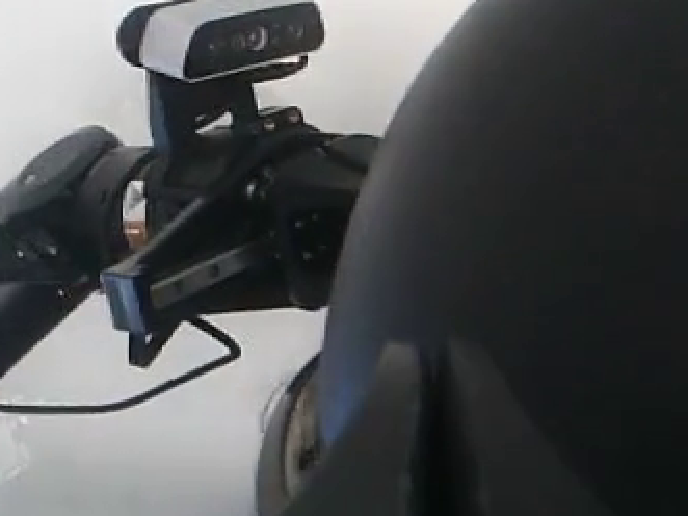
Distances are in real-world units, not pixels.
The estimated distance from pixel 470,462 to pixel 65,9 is 0.749 m.
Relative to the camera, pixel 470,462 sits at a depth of 0.091 m.
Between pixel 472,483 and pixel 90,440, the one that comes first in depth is pixel 472,483.
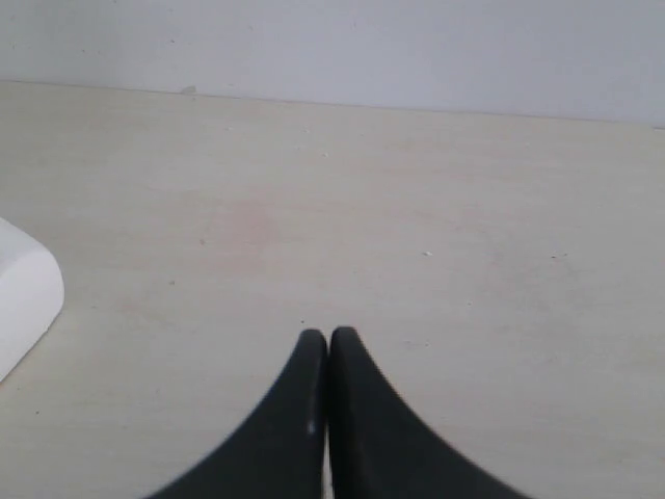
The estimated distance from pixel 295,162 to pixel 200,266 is 0.193 m.
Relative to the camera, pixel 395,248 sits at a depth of 0.444 m.
